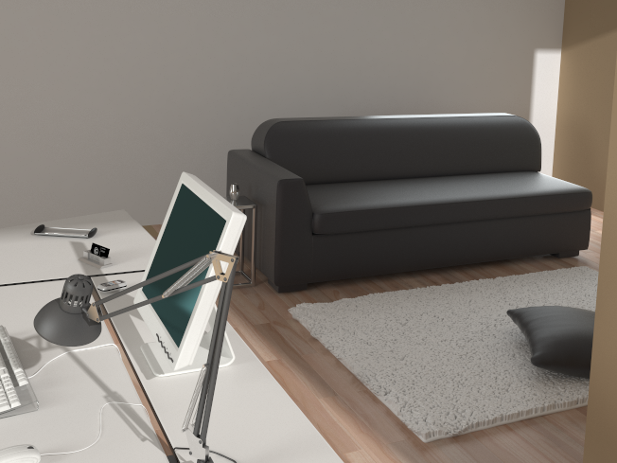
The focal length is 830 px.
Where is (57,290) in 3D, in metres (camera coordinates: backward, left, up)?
(-2.67, 0.77, -0.17)

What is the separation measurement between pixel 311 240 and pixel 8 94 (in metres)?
2.25

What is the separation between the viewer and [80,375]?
2.12 meters

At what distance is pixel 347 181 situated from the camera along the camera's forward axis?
525 cm

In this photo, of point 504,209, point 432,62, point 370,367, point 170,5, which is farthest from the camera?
point 432,62

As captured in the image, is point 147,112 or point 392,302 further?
point 147,112

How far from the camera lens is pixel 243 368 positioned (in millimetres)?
2163

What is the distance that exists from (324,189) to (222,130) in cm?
126

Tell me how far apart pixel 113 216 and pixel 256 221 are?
1.30m

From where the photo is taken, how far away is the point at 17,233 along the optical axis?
325 cm

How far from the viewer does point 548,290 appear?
474cm

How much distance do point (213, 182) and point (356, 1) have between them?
1709 millimetres

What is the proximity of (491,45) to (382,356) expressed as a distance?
3665mm

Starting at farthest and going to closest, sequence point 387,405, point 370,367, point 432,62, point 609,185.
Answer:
point 432,62 > point 370,367 > point 387,405 > point 609,185

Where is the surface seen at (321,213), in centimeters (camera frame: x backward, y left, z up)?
(-460, -7, 10)

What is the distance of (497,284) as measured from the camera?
190 inches

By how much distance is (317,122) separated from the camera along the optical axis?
5295 mm

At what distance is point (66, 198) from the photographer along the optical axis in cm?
569

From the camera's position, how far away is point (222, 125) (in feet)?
19.6

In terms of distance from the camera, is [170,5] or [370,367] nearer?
[370,367]

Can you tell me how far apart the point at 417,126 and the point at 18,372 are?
12.7 feet

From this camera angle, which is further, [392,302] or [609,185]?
[392,302]

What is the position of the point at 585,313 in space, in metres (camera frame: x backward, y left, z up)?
(-3.91, -1.29, -0.39)
